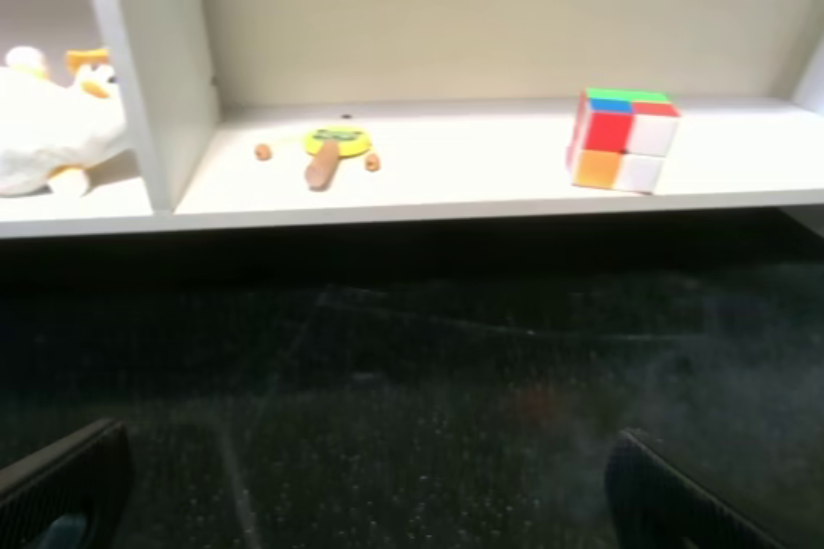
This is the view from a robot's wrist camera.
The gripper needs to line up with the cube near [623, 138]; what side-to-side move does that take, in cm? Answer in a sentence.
To line the gripper up with the cube near [623, 138], it needs to move 14.3 cm to the right.

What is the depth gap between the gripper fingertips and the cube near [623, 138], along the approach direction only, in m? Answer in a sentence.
Moving straight along its axis, the tool tip reaches the level of the cube near [623, 138] after 0.223 m.

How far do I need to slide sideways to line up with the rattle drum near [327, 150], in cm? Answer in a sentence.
Lining my fingers up with the rattle drum near [327, 150] takes a sideways move of 3.5 cm to the left.

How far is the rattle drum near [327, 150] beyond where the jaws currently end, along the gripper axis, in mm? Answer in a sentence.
The approach depth from the fingertips to the rattle drum near [327, 150] is about 276 mm.

